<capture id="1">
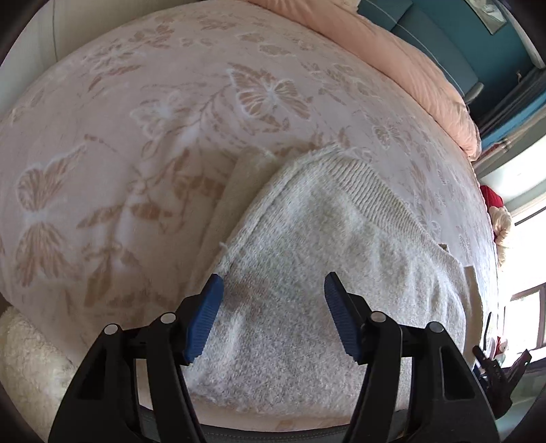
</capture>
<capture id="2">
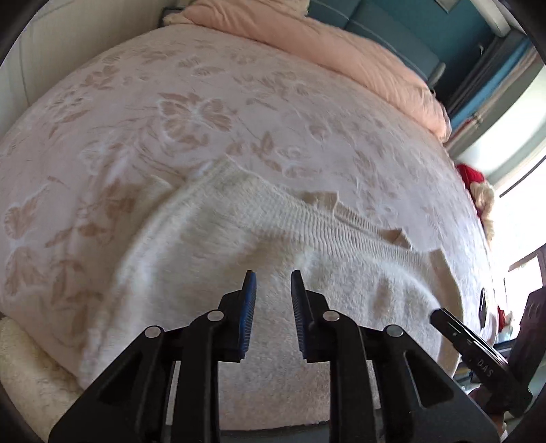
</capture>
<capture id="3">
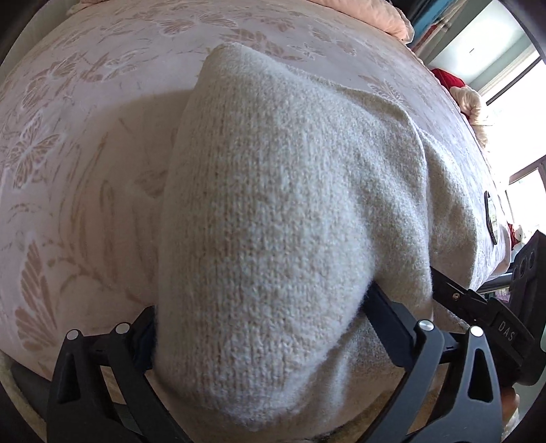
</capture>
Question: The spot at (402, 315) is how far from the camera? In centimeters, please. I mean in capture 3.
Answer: 7.3 centimetres

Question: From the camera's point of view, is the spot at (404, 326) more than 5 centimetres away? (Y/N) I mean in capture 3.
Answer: Y

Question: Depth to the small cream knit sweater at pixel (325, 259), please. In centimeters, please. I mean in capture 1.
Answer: 16.6 centimetres

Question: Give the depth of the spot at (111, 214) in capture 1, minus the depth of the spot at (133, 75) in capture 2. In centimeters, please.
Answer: -14.9 centimetres

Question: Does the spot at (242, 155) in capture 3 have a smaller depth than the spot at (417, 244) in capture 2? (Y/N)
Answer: Y

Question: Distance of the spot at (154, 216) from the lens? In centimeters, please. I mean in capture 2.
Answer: 17.2 centimetres

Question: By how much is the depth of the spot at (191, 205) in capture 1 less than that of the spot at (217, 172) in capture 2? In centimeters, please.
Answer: 8.2 centimetres

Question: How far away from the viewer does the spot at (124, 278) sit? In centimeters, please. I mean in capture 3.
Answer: 10.1 centimetres

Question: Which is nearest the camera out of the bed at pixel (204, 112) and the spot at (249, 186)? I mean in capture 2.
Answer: the spot at (249, 186)

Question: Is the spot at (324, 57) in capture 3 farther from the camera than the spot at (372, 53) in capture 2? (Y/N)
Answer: N

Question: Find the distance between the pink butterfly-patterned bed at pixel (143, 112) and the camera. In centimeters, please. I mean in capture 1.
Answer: 16.1 centimetres

